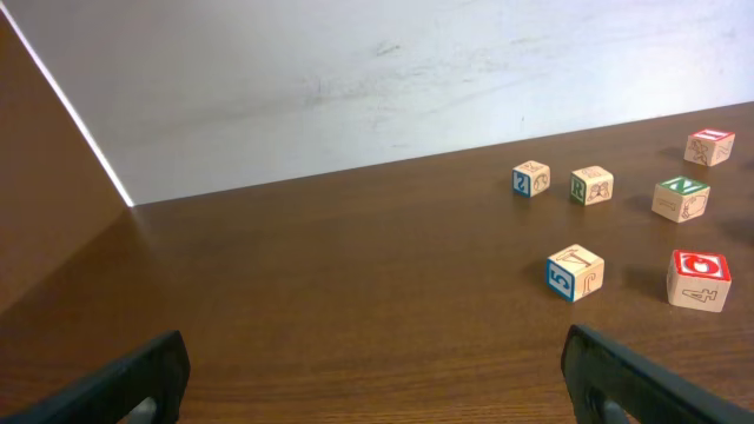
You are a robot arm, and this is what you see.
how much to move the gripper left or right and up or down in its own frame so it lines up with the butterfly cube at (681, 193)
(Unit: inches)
right: 11.0, down: 2.6

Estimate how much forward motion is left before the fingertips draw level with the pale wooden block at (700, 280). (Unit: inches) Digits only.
5.8

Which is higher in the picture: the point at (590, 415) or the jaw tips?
the jaw tips

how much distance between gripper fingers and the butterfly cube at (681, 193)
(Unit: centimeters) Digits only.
38.3

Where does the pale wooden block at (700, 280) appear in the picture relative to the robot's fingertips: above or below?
above

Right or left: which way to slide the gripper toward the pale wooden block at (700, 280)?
right

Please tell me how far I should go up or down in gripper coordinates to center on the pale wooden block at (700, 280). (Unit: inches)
down: 3.4

